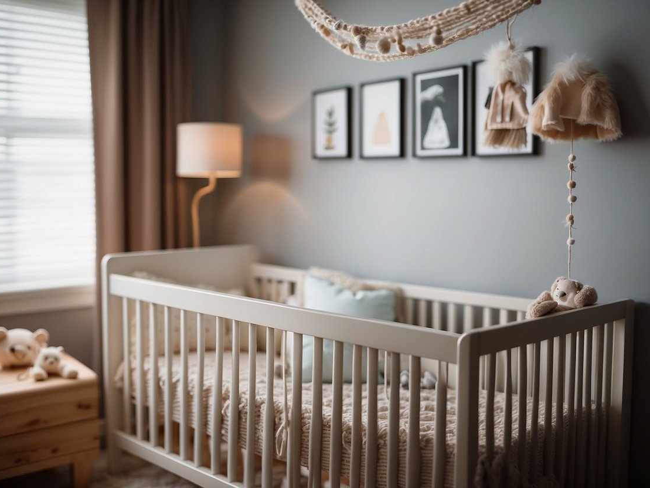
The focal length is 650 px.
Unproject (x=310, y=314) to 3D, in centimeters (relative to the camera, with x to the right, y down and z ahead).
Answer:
(-4, 19, 179)

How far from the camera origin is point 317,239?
3016 millimetres

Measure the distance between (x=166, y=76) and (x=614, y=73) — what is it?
2031 millimetres

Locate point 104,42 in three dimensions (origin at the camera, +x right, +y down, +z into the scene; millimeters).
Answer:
(-1001, -912, 2954)

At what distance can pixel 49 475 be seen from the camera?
8.57 feet

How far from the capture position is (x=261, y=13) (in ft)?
10.5

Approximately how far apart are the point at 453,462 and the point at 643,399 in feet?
2.53

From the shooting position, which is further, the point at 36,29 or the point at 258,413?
the point at 36,29

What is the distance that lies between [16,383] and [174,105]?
4.87 ft

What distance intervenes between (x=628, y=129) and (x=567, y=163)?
0.72ft

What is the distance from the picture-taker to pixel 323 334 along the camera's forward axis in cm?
176

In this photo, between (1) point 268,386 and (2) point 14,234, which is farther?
(2) point 14,234

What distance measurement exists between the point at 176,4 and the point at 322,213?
1.26 metres

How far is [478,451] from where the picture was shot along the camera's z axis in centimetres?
156

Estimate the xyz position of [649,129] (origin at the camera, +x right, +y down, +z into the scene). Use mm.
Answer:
(962, -340, 1921)

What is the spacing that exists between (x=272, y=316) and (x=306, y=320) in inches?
5.6

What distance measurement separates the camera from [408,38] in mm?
1821

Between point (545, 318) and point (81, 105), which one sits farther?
point (81, 105)

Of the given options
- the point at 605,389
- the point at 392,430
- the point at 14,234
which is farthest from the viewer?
the point at 14,234

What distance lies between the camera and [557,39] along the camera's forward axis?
211 centimetres

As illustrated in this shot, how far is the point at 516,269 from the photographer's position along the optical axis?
7.45ft

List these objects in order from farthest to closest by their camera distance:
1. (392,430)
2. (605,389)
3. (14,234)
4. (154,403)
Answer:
(14,234) → (154,403) → (605,389) → (392,430)

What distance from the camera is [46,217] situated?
9.50ft
